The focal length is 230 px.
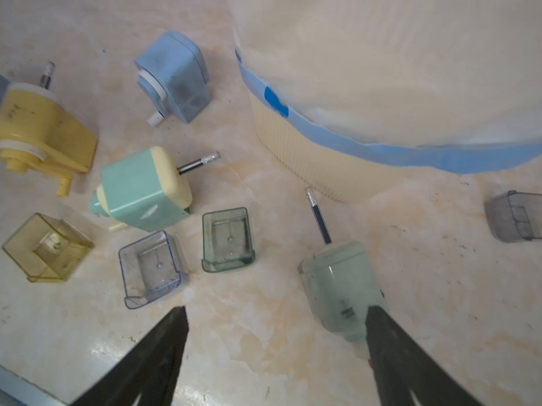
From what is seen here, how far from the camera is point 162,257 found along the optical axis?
10.77 inches

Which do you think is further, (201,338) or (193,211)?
(193,211)

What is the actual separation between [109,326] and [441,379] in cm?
30.2

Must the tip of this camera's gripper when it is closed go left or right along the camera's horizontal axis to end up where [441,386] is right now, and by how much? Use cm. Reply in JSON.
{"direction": "right", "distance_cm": 4.1}

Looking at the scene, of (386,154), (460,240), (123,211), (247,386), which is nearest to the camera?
(386,154)

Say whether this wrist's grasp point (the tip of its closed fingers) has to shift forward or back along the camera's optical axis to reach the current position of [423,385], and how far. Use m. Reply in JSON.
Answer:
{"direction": "back", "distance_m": 0.034}

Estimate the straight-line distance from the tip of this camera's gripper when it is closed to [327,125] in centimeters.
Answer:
13.1

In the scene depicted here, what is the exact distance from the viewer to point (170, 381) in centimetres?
8.6

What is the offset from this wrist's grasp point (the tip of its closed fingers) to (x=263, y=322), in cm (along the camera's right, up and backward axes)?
(-1.1, -7.5, -15.7)

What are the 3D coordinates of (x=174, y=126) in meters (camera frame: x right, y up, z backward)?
(-0.138, 0.104, -0.326)

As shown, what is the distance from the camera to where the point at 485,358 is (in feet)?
0.804

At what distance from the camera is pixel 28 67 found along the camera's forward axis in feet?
1.165

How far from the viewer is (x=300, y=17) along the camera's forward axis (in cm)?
11.8

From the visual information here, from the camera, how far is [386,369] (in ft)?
0.277

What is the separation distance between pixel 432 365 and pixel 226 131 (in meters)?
0.313

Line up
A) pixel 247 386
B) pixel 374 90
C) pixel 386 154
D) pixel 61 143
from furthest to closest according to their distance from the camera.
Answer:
pixel 61 143 → pixel 247 386 → pixel 386 154 → pixel 374 90

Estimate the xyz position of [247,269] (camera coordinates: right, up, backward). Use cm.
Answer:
(-2.7, -7.2, -27.0)

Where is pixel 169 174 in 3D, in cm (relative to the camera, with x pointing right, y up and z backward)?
(-9.6, 2.6, -21.7)

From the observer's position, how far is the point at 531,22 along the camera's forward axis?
0.226 ft

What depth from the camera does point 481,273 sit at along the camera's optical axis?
26.9cm

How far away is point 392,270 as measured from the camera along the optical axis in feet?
0.886

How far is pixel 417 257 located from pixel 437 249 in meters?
0.027

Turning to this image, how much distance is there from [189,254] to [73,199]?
6.57 inches

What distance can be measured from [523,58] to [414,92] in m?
0.036

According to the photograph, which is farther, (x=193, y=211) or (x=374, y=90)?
(x=193, y=211)

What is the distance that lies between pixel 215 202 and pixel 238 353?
0.161 m
